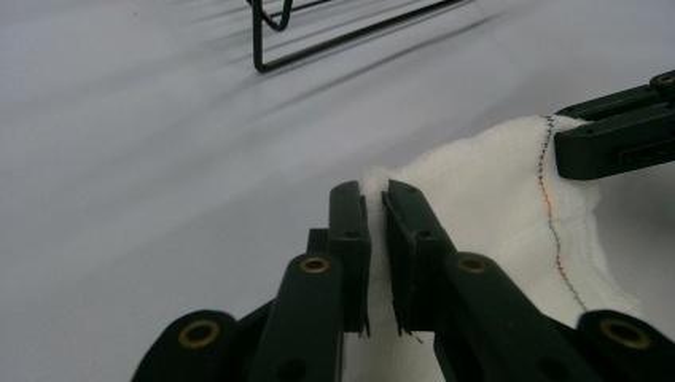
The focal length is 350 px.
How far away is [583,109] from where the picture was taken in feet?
0.502

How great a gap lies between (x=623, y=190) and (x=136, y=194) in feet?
0.833

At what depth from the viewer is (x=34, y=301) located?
11.4 cm

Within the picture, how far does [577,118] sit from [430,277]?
12.3 cm

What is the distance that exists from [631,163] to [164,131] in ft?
0.640

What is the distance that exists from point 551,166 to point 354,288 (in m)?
0.115

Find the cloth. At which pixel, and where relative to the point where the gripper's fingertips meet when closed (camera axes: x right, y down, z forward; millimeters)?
(479,209), offset (42, -1, 12)

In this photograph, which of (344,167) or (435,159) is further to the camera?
(344,167)

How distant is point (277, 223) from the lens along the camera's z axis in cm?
14.5

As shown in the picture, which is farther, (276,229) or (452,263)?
(276,229)

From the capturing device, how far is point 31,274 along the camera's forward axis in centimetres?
11.7

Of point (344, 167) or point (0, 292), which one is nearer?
point (0, 292)

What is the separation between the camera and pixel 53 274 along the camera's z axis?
0.119m

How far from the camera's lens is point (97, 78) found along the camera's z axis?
161mm

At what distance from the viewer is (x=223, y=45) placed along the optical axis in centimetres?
18.8

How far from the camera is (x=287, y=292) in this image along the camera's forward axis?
2.41 inches

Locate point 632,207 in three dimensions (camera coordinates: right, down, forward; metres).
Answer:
(0.167, 0.009, 0.194)

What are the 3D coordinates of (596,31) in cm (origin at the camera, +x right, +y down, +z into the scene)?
(21.6, -13.4, 28.7)
